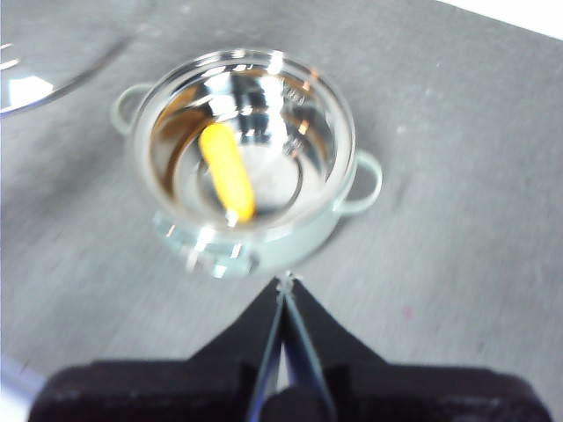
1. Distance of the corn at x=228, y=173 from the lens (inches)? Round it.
18 in
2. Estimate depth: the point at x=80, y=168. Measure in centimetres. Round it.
56 cm
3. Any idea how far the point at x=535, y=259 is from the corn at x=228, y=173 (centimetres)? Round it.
40 cm
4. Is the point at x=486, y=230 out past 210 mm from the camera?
Yes
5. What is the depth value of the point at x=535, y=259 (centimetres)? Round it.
50 cm
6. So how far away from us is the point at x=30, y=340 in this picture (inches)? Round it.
18 in
